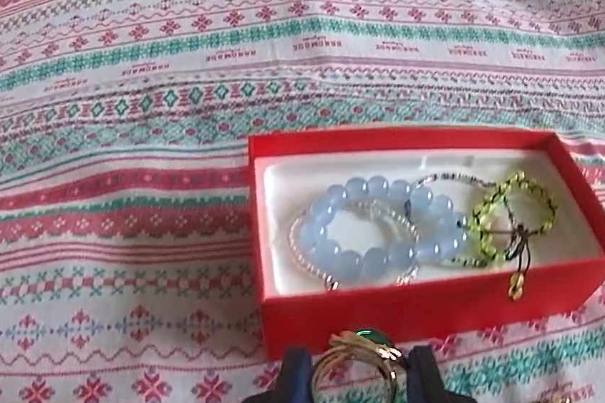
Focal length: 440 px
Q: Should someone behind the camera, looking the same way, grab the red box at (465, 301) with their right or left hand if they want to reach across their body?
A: left
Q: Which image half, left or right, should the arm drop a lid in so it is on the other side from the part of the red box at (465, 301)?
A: left
